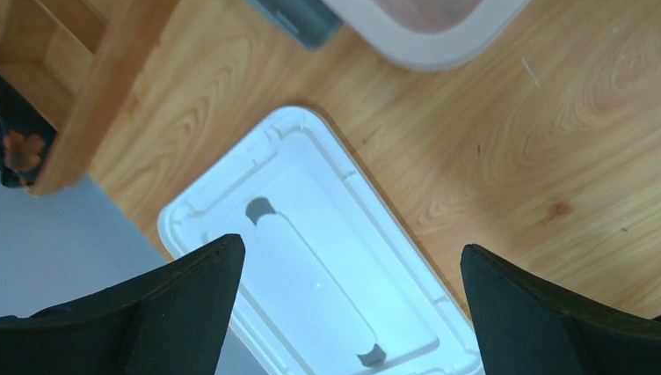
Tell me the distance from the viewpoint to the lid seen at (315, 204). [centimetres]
34.1 centimeters
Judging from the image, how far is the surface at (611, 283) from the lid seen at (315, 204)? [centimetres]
24.7 centimeters
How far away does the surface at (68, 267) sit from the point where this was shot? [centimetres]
39.1 centimeters
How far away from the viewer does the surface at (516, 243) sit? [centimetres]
29.4 centimeters
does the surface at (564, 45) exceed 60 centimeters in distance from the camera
No
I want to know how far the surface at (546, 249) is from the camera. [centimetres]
28.8 centimeters
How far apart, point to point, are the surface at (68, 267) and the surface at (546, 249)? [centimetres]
44.7 centimeters
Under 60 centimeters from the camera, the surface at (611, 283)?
Yes
